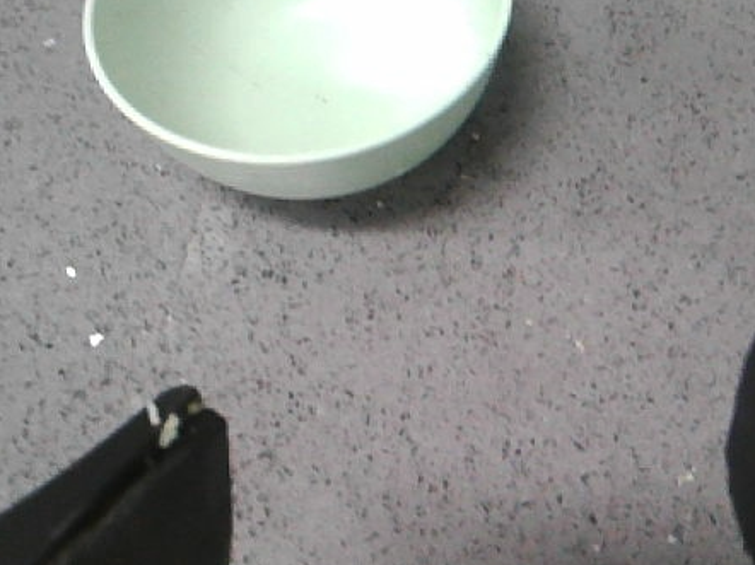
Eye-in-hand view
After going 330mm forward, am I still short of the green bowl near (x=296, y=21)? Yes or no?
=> no
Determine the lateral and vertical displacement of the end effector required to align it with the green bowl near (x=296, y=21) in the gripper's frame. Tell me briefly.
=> You'd move 67mm to the left and 25mm up.
